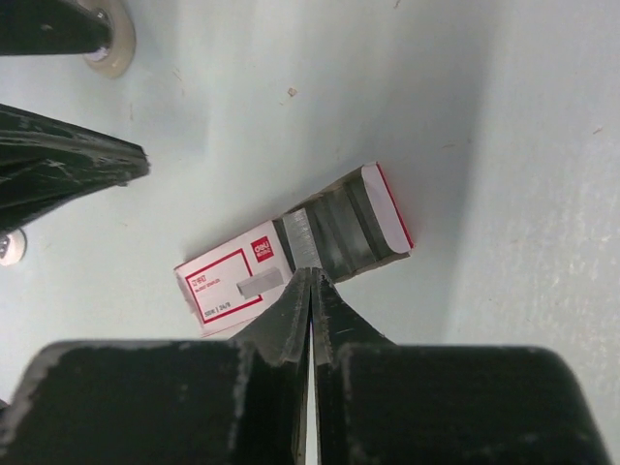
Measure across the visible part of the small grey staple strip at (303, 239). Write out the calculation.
Real size ≈ 1.2 cm
Endpoints: (289, 244), (313, 237)
Apparent size = √((313 − 289)² + (244 − 237)²) = 25 px
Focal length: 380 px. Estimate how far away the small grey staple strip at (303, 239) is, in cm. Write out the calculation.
Distance = focal length × real size ÷ apparent size = 380 × 1.2 ÷ 25 = 18.2 cm
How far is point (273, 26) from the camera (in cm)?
17.4
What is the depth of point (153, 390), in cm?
3.2
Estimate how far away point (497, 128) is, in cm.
13.9
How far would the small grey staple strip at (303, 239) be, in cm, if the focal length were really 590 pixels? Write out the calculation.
Distance = focal length × real size ÷ apparent size = 590 × 1.2 ÷ 25 = 28.3 cm
